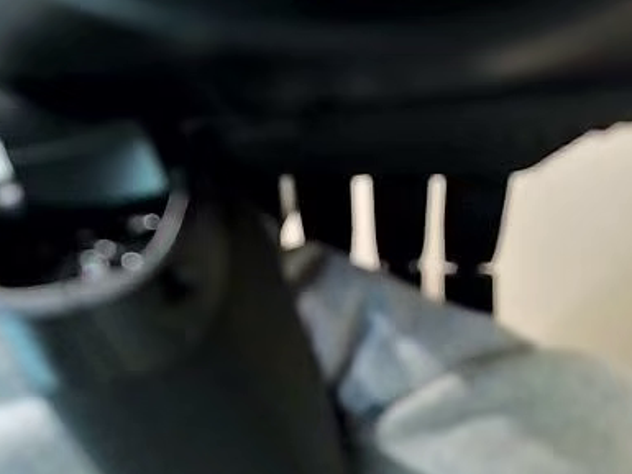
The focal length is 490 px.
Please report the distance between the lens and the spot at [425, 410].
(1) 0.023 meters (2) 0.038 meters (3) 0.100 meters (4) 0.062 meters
(3) 0.100 meters
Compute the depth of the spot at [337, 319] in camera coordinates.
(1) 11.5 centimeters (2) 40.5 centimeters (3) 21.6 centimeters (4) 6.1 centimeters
(1) 11.5 centimeters
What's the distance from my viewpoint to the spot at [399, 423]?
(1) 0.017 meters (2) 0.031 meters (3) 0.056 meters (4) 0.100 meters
(4) 0.100 meters
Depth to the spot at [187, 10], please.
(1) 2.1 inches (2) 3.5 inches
(1) 2.1 inches
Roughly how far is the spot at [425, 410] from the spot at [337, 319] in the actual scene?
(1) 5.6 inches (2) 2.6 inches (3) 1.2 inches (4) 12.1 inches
(3) 1.2 inches
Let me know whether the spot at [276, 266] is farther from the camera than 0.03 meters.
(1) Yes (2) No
(1) Yes
